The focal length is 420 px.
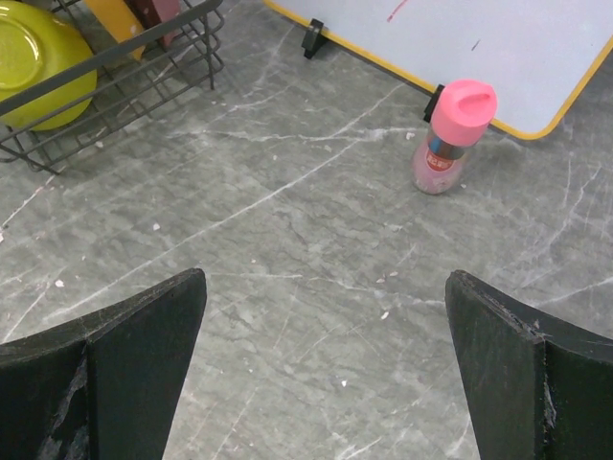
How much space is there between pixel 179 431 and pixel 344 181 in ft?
0.86

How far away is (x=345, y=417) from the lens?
1.119 ft

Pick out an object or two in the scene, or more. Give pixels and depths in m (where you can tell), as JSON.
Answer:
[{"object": "small pink bottle", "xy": [451, 135], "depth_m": 0.305}, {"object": "rack", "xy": [118, 87]}]

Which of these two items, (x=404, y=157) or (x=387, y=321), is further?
(x=404, y=157)

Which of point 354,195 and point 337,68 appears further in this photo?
point 337,68

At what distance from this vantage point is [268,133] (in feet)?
1.42

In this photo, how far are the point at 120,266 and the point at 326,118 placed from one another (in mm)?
247

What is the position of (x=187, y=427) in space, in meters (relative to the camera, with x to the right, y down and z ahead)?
(-0.096, 0.160, 0.344)

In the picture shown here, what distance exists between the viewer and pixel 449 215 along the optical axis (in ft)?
1.30

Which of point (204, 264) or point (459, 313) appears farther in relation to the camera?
point (204, 264)

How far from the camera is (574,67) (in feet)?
1.14

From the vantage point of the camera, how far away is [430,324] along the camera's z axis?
36.3cm

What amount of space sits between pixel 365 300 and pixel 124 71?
356mm

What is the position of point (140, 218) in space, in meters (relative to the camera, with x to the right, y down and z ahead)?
(-0.156, -0.011, 0.407)

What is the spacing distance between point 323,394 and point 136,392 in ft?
0.88

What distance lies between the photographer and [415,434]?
334 millimetres

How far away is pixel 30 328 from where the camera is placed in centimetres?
37.6

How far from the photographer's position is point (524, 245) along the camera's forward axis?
1.259ft
